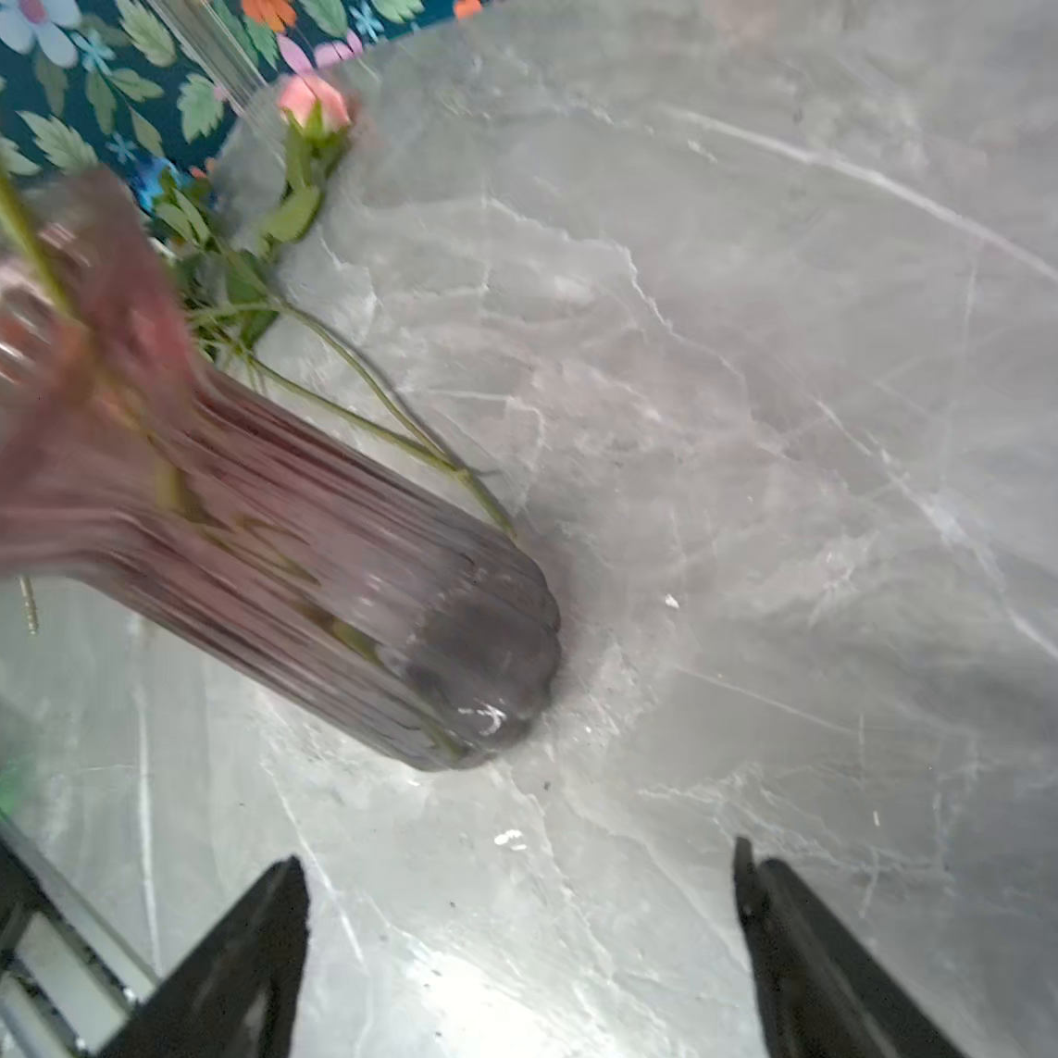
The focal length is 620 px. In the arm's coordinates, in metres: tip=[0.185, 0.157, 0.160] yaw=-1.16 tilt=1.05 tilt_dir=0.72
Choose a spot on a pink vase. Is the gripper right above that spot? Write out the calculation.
Pink vase: at (292, 557)
Spot straight below the gripper: (715, 910)
Gap right in the picture: about -0.073 m
Gap up in the picture: about 0.075 m
Picture right, in the arm's axes = (cos(yaw), sin(yaw)) = (cos(-1.16), sin(-1.16)) = (0.399, -0.917)
Picture up, in the arm's axes = (-sin(yaw), cos(yaw)) = (0.917, 0.399)
Move = gap right * picture right + gap up * picture up = -0.073 * (0.399, -0.917) + 0.075 * (0.917, 0.399) = (0.040, 0.097) m
Target = tip + move = (0.185, 0.157) + (0.040, 0.097) = (0.225, 0.254) m
Distance to move = sqrt(0.040^2 + 0.097^2) = 0.105 m
Lined up (within 0.02 m)? 0.105 >= 0.02, so no
